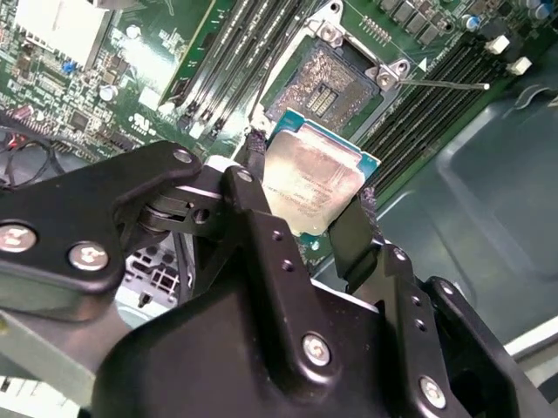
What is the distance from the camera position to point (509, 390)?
81 mm

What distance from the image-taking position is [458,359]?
3.78 inches

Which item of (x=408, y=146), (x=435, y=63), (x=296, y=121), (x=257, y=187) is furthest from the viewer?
(x=408, y=146)

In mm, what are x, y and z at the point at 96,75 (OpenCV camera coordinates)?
(-121, -88, 229)

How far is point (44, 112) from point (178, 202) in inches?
8.29

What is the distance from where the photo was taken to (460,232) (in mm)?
194

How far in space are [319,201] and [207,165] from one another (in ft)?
0.17

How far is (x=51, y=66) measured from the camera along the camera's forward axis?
0.746ft

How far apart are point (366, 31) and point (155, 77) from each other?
137 mm

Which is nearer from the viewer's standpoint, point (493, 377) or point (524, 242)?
point (493, 377)

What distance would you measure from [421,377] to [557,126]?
179mm

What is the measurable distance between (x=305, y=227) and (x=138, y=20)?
0.548 ft

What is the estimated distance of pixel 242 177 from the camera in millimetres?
110

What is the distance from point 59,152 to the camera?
277 mm

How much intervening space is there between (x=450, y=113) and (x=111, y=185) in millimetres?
223

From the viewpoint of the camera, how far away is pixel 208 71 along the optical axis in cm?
22.0

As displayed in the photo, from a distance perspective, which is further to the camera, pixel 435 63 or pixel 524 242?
pixel 435 63

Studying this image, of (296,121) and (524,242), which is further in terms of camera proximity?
(524,242)

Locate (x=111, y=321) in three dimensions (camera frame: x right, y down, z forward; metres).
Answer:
(-0.031, 0.021, 0.063)

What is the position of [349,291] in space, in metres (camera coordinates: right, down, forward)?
(0.026, 0.031, 0.126)

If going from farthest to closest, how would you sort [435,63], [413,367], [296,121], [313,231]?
1. [435,63]
2. [313,231]
3. [296,121]
4. [413,367]

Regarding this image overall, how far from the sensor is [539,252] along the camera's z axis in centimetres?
15.0

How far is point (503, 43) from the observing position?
19.1cm
